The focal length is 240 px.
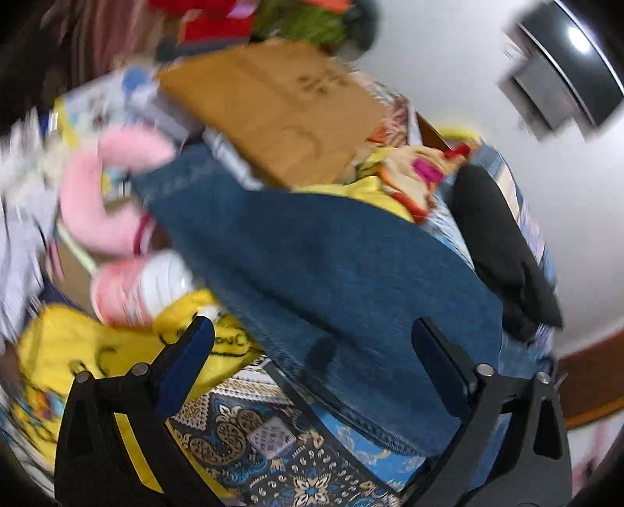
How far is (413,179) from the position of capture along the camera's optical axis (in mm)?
357

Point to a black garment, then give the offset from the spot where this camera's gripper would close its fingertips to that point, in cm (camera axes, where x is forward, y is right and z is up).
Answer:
(503,249), offset (7.5, 21.5, 3.7)

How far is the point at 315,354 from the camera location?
5.48 inches

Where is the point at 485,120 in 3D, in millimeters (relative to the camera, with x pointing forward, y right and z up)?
(925, 973, 738)

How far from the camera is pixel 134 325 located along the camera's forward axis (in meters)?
0.144

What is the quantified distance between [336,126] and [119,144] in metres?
0.350

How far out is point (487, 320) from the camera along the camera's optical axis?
175 mm

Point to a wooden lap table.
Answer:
(272, 105)

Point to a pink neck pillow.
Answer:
[97, 203]

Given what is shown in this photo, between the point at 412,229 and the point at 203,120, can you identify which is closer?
the point at 412,229

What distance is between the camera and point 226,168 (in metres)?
0.228

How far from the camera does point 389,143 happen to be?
0.683m

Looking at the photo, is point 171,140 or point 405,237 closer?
point 405,237

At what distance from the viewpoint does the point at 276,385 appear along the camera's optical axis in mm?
130

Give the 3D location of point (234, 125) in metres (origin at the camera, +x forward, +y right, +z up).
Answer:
(0.268, -0.100, 0.164)

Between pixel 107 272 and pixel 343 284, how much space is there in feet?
0.658

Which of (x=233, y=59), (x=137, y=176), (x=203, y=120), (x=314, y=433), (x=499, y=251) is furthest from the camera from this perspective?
(x=233, y=59)

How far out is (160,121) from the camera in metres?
0.275

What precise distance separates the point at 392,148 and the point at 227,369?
44.8 centimetres

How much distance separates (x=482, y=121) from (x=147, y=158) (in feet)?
4.914
